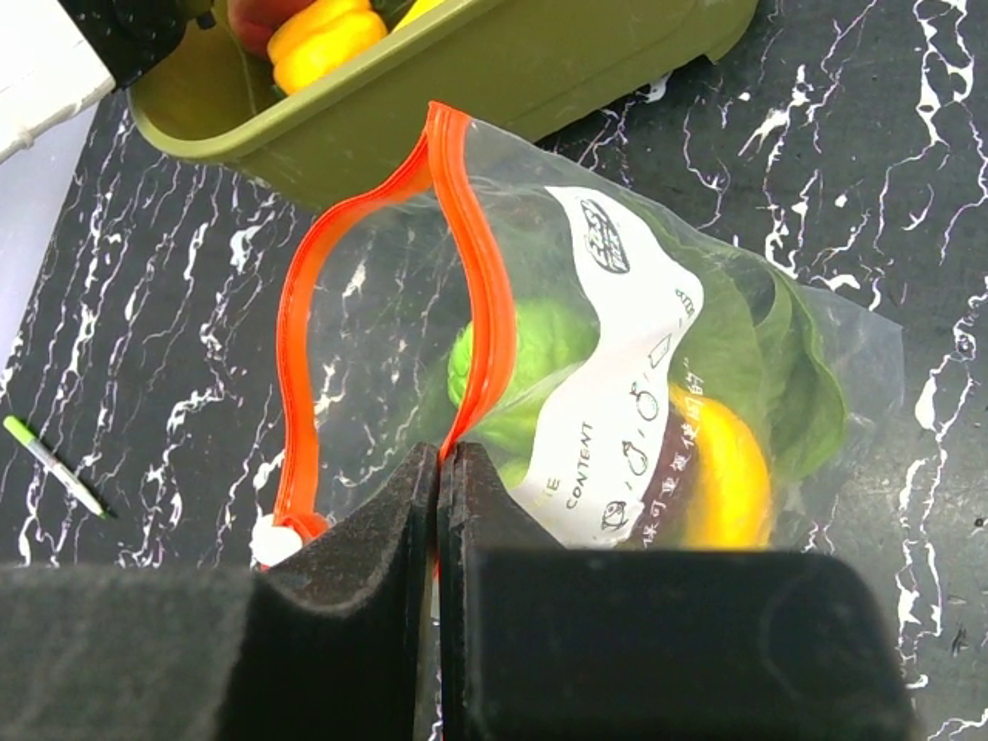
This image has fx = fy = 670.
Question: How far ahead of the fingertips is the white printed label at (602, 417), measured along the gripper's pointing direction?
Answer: 1.5cm

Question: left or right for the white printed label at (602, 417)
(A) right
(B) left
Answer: A

